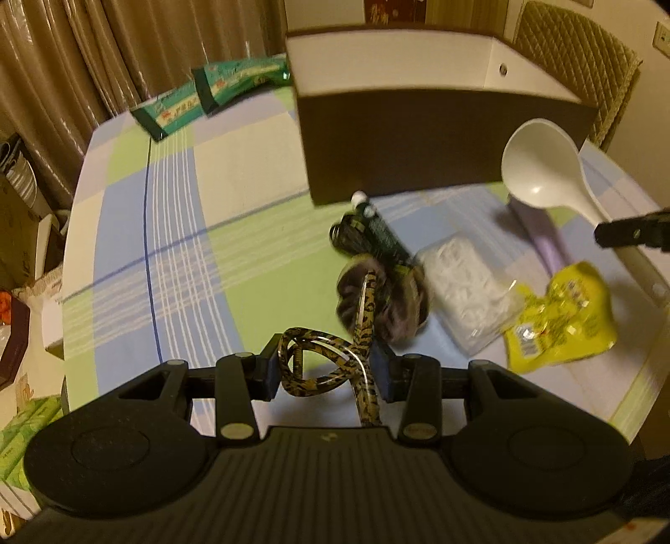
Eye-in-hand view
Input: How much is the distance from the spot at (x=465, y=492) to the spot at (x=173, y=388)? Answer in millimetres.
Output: 77
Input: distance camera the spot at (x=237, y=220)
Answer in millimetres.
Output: 302
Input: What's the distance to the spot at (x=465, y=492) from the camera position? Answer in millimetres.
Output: 40
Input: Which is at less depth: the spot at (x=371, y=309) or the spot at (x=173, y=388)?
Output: spot at (x=173, y=388)
